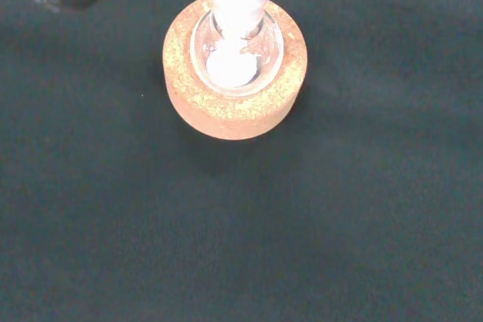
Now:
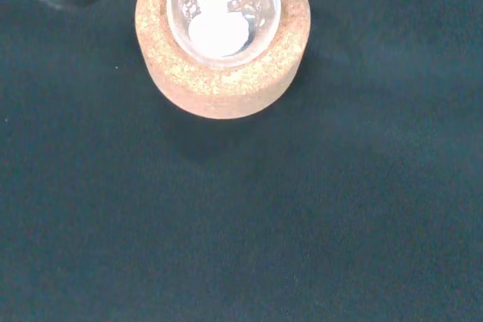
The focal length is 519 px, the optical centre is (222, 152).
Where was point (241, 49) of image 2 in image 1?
[250, 81]
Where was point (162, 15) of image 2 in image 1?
[185, 53]
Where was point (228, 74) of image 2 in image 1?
[240, 102]
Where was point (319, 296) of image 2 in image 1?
[315, 289]
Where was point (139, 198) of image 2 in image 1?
[162, 206]
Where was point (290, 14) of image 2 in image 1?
[291, 54]
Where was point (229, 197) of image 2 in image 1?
[239, 205]
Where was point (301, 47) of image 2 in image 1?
[299, 81]
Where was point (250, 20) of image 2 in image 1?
[258, 58]
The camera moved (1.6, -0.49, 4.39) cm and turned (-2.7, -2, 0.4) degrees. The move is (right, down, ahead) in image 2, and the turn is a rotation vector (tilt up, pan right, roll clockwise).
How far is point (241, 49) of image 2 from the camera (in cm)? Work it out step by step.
Match in image 1: (250, 81)
Lens distortion: small
Without the rotation = (250, 81) rotated by (2.7, 2, -0.4) degrees = (268, 55)
Disparity in x = 268 - 241 = 27 px
Pixels from centre = 268 - 222 = 46 px
Depth = (focal length · move right - pixels from centre · move ahead) / disparity = (519 · 1.6 - 46 · 4.39) / 27 = (830.4 - 201.94) / 27 = 628.46 / 27 = 23.3 cm
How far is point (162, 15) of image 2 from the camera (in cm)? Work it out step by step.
Match in image 1: (185, 53)
Lens distortion: small
Without the rotation = (185, 53) rotated by (2.7, 2, -0.4) degrees = (202, 28)
Disparity in x = 202 - 162 = 40 px
Pixels from centre = 202 - 222 = -20 px
Depth = (focal length · move right - pixels from centre · move ahead) / disparity = (519 · 1.6 - (-20) · 4.39) / 40 = (830.4 - (-87.8)) / 40 = 918.2 / 40 = 23.0 cm
